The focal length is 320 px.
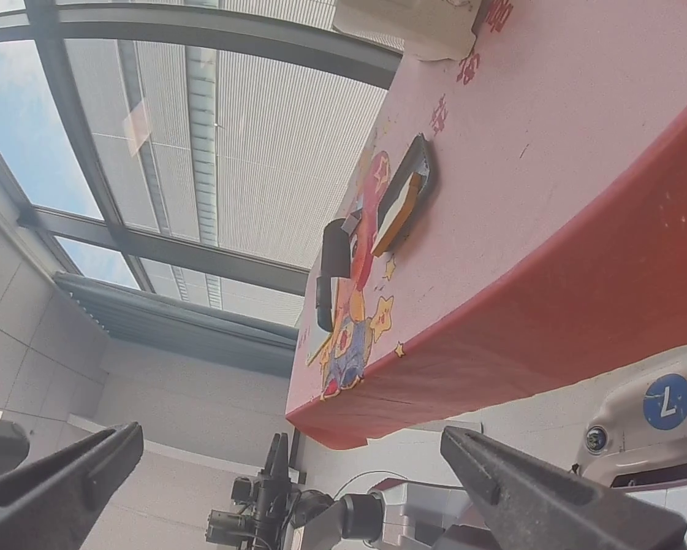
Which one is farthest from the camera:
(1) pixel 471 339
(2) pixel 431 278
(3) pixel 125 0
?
(3) pixel 125 0

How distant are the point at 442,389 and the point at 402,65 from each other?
612 mm

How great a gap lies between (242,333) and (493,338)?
2423mm

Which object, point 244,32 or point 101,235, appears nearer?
point 244,32

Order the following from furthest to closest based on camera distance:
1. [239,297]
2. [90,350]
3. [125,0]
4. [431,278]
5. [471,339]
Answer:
[90,350]
[239,297]
[125,0]
[431,278]
[471,339]

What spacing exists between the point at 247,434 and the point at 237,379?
0.702 meters

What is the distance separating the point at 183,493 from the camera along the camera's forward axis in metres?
3.078

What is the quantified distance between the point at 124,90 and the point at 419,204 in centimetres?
130.6

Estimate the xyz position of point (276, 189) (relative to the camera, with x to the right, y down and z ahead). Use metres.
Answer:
(-0.316, -0.417, 1.481)

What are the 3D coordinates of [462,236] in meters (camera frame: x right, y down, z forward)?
(0.107, -0.034, 0.279)

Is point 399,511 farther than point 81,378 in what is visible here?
No

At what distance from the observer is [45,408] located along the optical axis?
212.2 cm

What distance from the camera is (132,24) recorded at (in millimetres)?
686

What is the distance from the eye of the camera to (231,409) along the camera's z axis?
11.761 feet

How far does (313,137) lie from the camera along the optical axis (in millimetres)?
1210

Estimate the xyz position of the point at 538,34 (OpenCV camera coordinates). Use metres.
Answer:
(0.165, -0.190, 0.201)

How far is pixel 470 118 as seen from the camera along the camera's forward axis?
11.78 inches

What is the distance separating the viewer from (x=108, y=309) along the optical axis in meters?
2.485

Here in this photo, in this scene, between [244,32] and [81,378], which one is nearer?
[244,32]

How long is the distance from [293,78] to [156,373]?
12.446 ft

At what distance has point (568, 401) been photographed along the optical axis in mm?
837

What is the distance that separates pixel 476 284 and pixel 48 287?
325.9 cm

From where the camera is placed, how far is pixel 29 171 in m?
1.340
